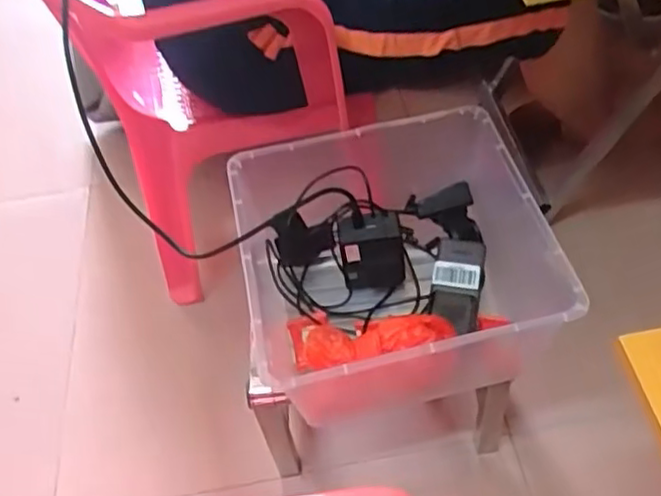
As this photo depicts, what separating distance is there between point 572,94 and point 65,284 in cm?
101.3

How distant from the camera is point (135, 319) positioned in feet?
3.839

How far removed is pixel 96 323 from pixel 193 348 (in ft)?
0.701

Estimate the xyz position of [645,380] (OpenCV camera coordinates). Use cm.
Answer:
(19.7, 8.3, 41.5)

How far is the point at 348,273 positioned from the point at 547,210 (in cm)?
46.4

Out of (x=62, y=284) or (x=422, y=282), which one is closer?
(x=422, y=282)

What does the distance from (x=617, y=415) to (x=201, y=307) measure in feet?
2.091

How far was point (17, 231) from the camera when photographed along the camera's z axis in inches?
51.11

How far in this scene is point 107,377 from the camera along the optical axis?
3.920 feet

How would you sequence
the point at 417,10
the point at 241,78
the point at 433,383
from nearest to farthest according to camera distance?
the point at 433,383 < the point at 241,78 < the point at 417,10

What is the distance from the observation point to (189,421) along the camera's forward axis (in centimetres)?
114.0

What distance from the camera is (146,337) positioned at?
1.157 meters

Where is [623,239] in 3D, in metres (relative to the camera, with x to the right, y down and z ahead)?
(0.497, -0.014, 1.129)

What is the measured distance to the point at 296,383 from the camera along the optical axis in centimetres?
57.9

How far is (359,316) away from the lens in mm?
781

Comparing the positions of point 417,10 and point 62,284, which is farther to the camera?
point 62,284

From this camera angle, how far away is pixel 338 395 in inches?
24.08

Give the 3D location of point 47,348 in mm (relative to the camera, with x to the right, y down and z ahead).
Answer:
(-511, 182, 1269)

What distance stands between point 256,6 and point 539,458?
0.663 metres

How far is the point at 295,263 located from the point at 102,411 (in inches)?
22.04

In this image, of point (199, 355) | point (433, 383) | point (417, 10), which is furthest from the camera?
point (199, 355)

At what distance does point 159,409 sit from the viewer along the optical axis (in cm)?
115.7

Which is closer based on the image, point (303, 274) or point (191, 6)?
point (191, 6)
